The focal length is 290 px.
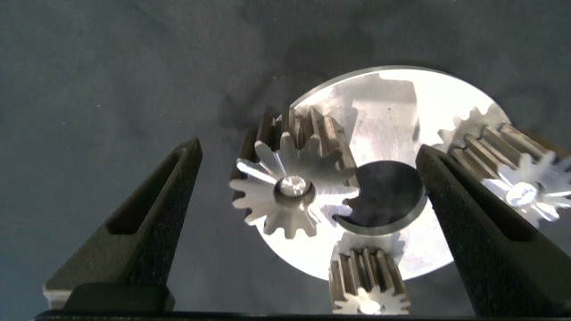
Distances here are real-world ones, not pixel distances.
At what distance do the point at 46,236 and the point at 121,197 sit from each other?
0.220 ft

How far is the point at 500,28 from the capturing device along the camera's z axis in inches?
4.55

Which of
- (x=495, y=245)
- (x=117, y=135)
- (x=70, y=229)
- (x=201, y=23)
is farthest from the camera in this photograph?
(x=70, y=229)

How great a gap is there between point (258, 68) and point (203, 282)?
0.499 ft

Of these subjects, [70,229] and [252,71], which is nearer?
[252,71]

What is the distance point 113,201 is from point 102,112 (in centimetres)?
5.6

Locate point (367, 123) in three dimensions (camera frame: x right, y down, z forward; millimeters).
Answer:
(36, -16, 129)

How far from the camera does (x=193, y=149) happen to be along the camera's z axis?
0.114 metres

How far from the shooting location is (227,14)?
11.6 centimetres

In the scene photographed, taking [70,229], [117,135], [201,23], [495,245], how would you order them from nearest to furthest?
[495,245]
[201,23]
[117,135]
[70,229]

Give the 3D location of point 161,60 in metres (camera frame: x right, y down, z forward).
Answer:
(-0.054, -0.043, 0.125)

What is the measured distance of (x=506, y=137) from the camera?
4.62 inches

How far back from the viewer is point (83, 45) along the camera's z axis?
12.3cm

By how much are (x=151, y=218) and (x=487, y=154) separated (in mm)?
125

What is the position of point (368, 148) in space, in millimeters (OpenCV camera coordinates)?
(39, -5, 135)

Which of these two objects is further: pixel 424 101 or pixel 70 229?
pixel 70 229

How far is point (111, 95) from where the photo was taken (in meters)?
0.134

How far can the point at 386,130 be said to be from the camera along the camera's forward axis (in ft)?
0.427

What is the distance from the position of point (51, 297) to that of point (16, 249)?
7.16 inches

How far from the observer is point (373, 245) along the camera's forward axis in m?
0.168

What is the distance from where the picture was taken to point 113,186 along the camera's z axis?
16.1 centimetres

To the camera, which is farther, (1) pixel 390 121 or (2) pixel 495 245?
(1) pixel 390 121

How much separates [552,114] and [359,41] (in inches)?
3.85
